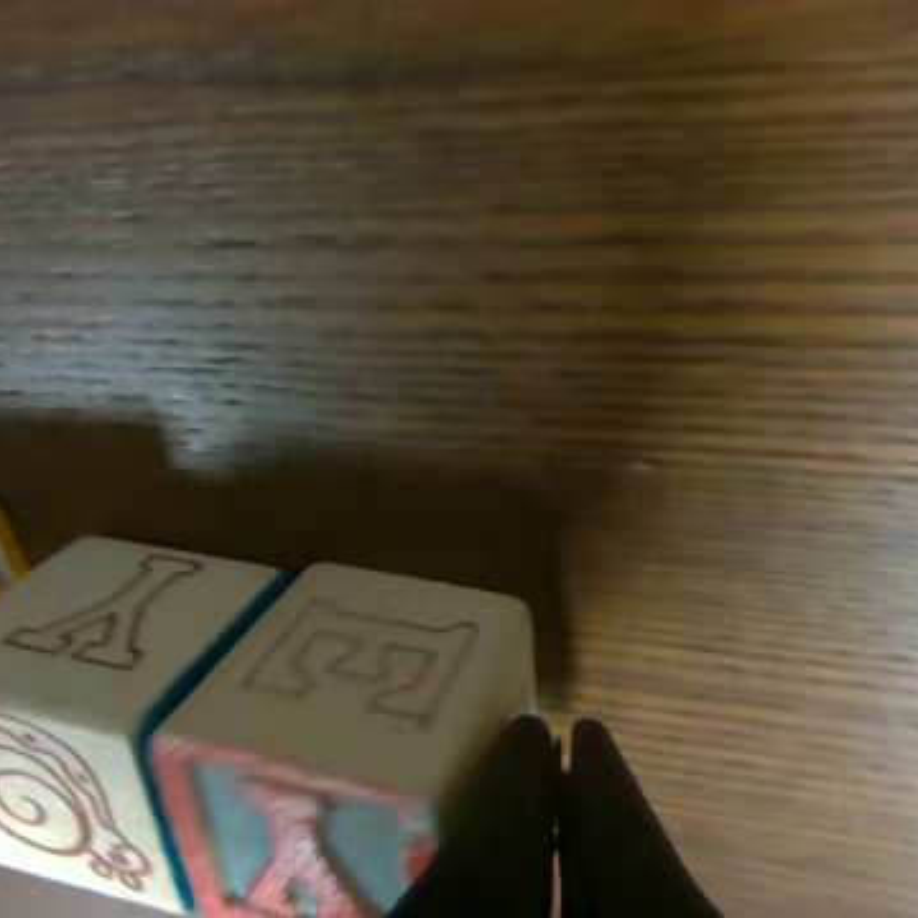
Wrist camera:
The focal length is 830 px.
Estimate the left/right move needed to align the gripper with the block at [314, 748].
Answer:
2.3 centimetres left.
